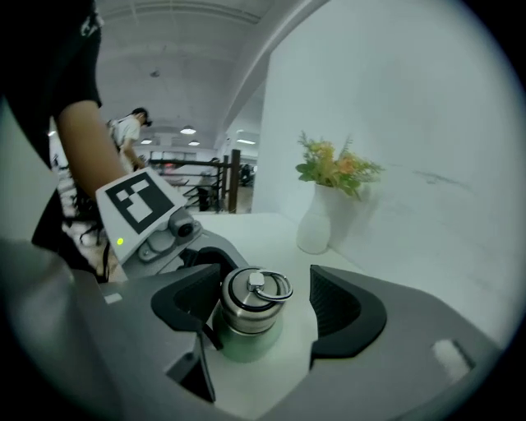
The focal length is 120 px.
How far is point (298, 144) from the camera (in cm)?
52.3
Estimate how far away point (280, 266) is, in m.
0.283
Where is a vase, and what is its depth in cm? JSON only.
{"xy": [313, 237], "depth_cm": 33.4}
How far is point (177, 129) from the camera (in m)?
3.047
